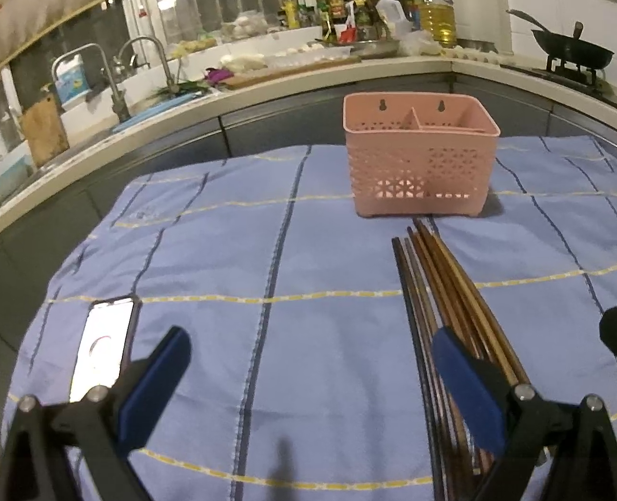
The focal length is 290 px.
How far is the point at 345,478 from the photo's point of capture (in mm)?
145

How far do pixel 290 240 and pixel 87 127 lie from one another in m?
1.111

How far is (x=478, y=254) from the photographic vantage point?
259mm

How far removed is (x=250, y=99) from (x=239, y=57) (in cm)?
44.9

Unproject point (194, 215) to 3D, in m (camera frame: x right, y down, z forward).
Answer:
(-0.156, -0.048, 0.378)

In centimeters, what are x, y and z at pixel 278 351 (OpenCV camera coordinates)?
(-2.4, 7.9, 22.0)

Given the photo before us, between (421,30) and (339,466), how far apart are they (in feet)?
3.944

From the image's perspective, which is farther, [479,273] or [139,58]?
[139,58]

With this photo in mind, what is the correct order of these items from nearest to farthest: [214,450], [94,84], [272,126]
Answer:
[214,450], [272,126], [94,84]

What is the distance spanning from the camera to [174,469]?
153 mm

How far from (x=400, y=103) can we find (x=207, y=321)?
0.321 m

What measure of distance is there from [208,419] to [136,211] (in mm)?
371

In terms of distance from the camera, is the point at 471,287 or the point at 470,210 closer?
the point at 471,287

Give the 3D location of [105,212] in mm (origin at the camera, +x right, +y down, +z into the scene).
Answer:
(-515, -98, 614)

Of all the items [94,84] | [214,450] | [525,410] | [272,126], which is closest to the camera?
[525,410]

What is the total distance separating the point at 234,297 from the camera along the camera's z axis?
266 millimetres

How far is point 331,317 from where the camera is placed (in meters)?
0.236

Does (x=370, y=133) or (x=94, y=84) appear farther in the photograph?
(x=94, y=84)

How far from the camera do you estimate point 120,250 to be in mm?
346

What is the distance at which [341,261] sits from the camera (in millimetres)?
281

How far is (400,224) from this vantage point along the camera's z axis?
309 mm

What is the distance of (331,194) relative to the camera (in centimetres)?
36.9

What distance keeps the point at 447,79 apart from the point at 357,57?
0.319 meters
